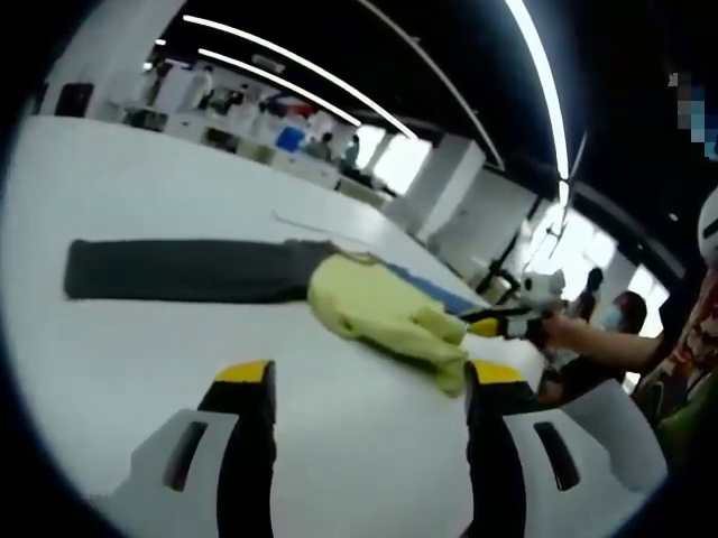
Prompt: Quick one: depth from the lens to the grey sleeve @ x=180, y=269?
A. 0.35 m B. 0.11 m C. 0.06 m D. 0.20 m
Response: D. 0.20 m

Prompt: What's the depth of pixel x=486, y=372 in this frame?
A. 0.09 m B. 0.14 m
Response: A. 0.09 m

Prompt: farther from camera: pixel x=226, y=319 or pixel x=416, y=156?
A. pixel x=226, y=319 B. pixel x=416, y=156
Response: B. pixel x=416, y=156

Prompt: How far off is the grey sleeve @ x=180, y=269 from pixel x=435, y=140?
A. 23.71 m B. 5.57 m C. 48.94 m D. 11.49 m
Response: B. 5.57 m

